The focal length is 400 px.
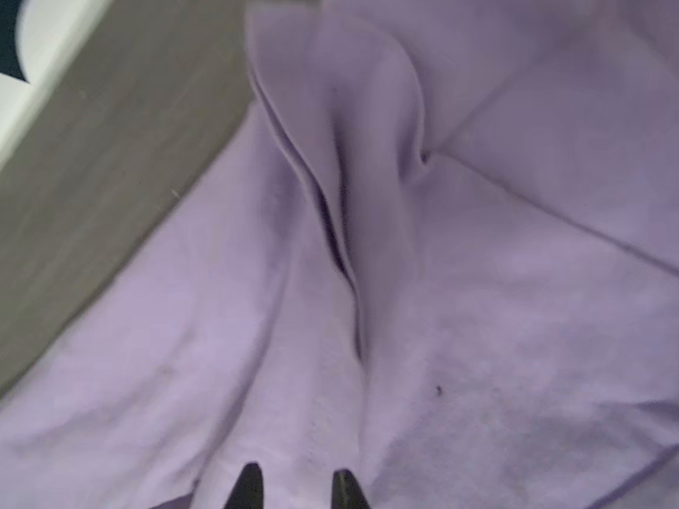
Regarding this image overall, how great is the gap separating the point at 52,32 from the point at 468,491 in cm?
31.0

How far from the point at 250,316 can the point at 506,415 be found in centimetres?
10.5

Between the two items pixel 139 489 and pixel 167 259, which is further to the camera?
pixel 139 489

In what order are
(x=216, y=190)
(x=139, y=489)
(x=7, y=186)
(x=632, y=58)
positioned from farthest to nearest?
(x=7, y=186) → (x=139, y=489) → (x=216, y=190) → (x=632, y=58)

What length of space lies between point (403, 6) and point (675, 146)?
0.297ft

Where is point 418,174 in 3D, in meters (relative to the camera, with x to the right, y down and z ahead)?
(0.027, -0.026, 0.144)

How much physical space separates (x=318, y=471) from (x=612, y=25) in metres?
0.17

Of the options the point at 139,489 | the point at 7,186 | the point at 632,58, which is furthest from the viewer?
the point at 7,186

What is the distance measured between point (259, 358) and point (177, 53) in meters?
0.14

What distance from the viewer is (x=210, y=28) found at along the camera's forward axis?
17.7 centimetres

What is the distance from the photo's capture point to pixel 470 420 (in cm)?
14.6

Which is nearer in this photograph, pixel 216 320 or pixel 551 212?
pixel 551 212

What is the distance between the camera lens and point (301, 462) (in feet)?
0.55

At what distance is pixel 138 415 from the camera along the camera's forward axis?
21.1 cm

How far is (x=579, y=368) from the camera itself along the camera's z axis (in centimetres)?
13.5

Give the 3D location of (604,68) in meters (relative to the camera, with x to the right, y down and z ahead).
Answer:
(0.077, -0.051, 0.128)

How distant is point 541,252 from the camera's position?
0.444ft

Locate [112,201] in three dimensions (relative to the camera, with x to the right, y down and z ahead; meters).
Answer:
(-0.125, -0.027, 0.208)

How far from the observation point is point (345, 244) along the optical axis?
0.495 ft

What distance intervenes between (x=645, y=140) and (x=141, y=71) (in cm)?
20.7

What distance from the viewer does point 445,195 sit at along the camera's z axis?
0.468 feet

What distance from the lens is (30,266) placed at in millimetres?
239

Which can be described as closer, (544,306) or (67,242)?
(544,306)
